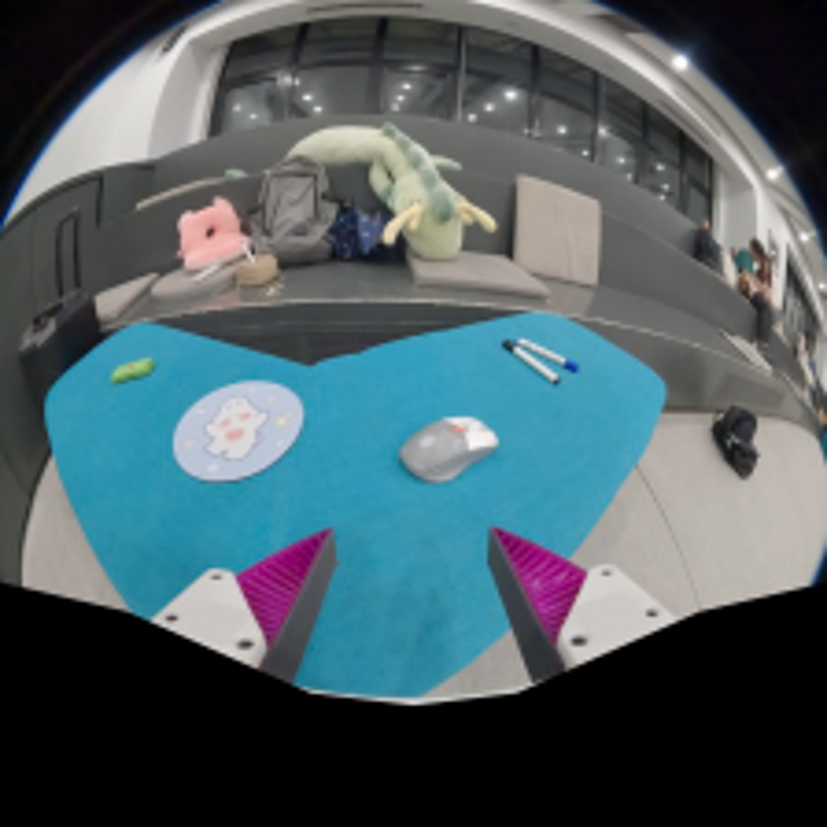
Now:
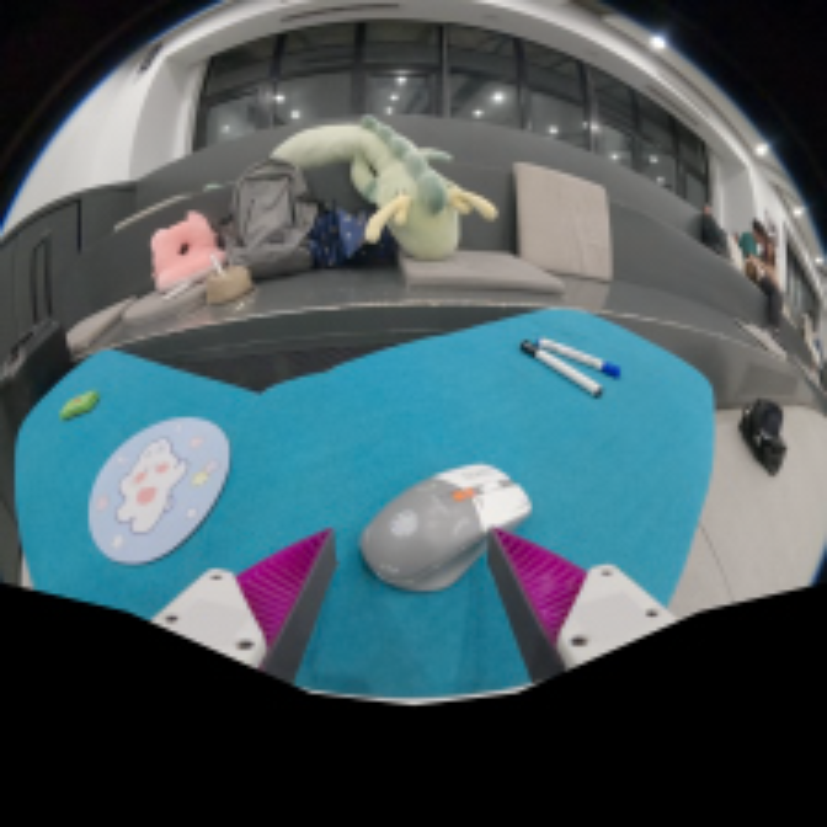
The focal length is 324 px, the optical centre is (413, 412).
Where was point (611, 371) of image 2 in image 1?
[571, 366]
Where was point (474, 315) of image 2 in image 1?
[469, 314]
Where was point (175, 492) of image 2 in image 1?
[262, 431]
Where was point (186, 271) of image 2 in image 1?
[215, 253]
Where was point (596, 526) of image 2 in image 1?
[540, 461]
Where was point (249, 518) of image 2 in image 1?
[324, 444]
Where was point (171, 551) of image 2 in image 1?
[265, 468]
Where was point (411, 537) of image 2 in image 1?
[431, 448]
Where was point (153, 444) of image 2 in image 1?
[231, 400]
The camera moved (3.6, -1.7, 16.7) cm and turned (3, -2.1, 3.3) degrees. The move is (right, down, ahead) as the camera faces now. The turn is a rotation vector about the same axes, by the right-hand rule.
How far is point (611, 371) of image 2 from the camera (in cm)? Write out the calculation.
Match in image 1: (571, 366)
Lens distortion: too large to triangulate
Depth by eye: about 41.7 cm
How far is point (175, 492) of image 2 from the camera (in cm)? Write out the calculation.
Match in image 1: (262, 431)
Lens distortion: too large to triangulate
Depth by eye: about 22.7 cm
